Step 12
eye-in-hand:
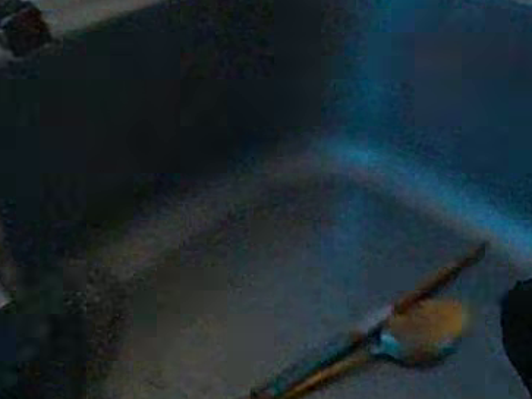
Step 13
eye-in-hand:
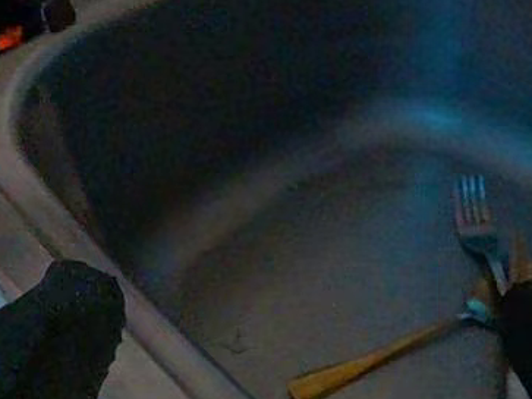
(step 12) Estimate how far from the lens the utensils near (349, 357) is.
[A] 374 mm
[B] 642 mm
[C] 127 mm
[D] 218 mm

A

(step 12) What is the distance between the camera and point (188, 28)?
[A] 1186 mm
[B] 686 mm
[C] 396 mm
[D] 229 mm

C

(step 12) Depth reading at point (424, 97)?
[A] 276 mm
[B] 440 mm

B

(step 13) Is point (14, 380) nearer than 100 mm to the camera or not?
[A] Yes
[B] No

A

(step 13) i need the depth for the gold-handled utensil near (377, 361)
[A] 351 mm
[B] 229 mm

A

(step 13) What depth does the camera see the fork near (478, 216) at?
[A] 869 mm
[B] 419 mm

B

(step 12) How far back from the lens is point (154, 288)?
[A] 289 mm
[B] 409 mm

B

